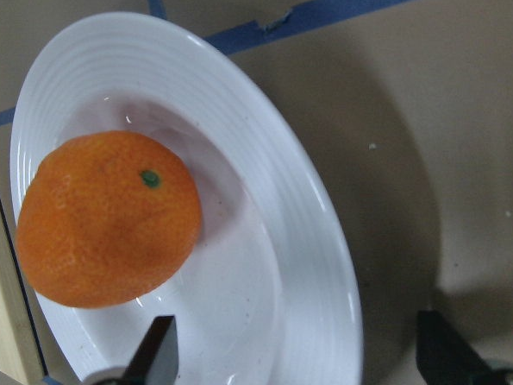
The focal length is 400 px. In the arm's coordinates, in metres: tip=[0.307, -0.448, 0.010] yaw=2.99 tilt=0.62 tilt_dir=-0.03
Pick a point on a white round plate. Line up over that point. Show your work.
White round plate: pixel (261, 299)
Where the gripper would land: (294, 322)
Gap right in the image ≈ -0.021 m
Gap up in the image ≈ 0.002 m
Image right, in the arm's axes = (cos(yaw), sin(yaw)) = (cos(2.99), sin(2.99)) = (-0.989, 0.151)
Image up, in the arm's axes = (-sin(yaw), cos(yaw)) = (-0.151, -0.989)
Move = gap right × image right + gap up × image up = -0.021 × (-0.989, 0.151) + 0.002 × (-0.151, -0.989) = (0.020, -0.005) m
New position = tip + move = (0.307, -0.448) + (0.020, -0.005) = (0.327, -0.453) m
Distance to move = √(0.020² + (-0.005)²) = 0.021 m
Lined up to begin with (within 0.02 m)? 0.021 ≥ 0.02, so no
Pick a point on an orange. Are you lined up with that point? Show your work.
Orange: pixel (110, 218)
Where the gripper would land: (294, 322)
Gap right in the image ≈ -0.047 m
Gap up in the image ≈ 0.048 m
Image right, in the arm's axes = (cos(yaw), sin(yaw)) = (cos(2.99), sin(2.99)) = (-0.989, 0.151)
Image up, in the arm's axes = (-sin(yaw), cos(yaw)) = (-0.151, -0.989)
Move = gap right × image right + gap up × image up = -0.047 × (-0.989, 0.151) + 0.048 × (-0.151, -0.989) = (0.039, -0.055) m
New position = tip + move = (0.307, -0.448) + (0.039, -0.055) = (0.346, -0.503) m
Distance to move = √(0.039² + (-0.055)²) = 0.067 m
Lined up (within 0.02 m)? 0.067 ≥ 0.02, so no
